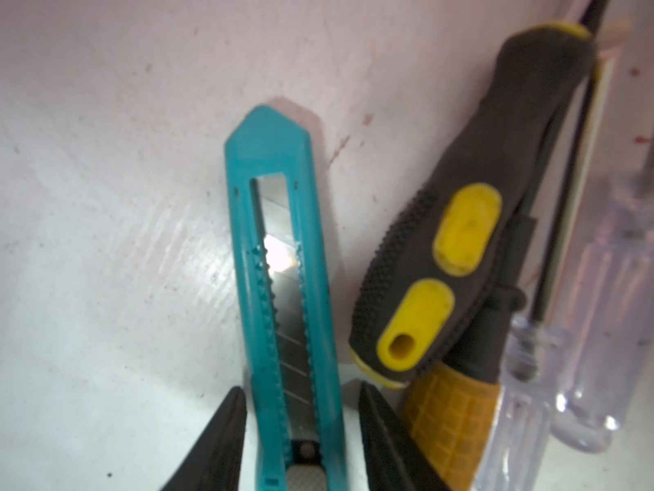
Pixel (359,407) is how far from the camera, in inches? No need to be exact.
4 inches or so.
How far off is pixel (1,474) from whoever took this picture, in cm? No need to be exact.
Roughly 11 centimeters.
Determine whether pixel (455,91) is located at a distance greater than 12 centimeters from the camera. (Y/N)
N.
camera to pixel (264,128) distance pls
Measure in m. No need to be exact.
The depth is 0.07 meters.
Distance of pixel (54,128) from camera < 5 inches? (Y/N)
Y.
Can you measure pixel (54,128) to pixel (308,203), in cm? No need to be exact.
I get 8 centimeters.
